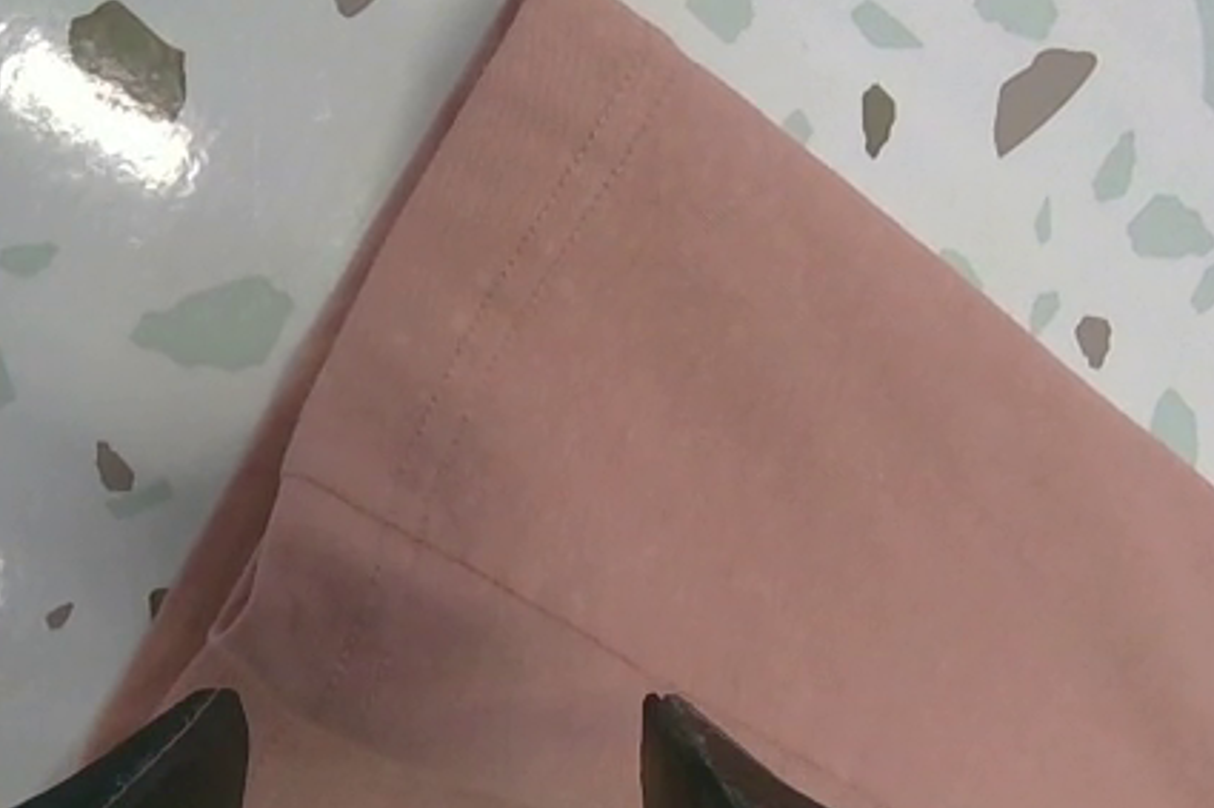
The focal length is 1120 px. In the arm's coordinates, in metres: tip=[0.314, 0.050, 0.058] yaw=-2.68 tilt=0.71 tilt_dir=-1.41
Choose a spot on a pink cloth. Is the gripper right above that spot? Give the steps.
Pink cloth: at (638, 418)
Going straight down, the gripper lands at: (384, 628)
Gap right in the image: about 0.048 m
Gap up in the image: about 0.035 m
Image right, in the arm's axes = (cos(yaw), sin(yaw)) = (cos(-2.68), sin(-2.68)) = (-0.895, -0.445)
Image up, in the arm's axes = (-sin(yaw), cos(yaw)) = (0.445, -0.895)
Move = gap right * image right + gap up * image up = 0.048 * (-0.895, -0.445) + 0.035 * (0.445, -0.895) = (-0.027, -0.053) m
New position = tip + move = (0.314, 0.050) + (-0.027, -0.053) = (0.287, -0.003) m
Distance to move = sqrt((-0.027)^2 + (-0.053)^2) = 0.059 m
Lined up (within 0.02 m)? 0.059 >= 0.02, so no
